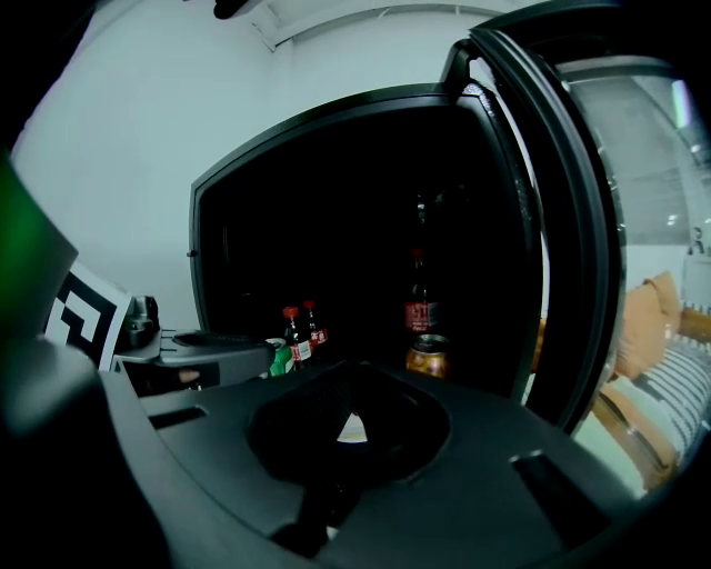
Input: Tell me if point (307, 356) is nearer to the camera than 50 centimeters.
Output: Yes
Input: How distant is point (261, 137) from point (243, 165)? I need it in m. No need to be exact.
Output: 0.04 meters
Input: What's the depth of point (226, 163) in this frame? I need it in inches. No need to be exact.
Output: 6 inches
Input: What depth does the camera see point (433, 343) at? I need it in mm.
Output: 194 millimeters
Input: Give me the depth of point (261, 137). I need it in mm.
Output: 131 millimeters
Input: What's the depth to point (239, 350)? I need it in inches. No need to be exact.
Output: 4 inches
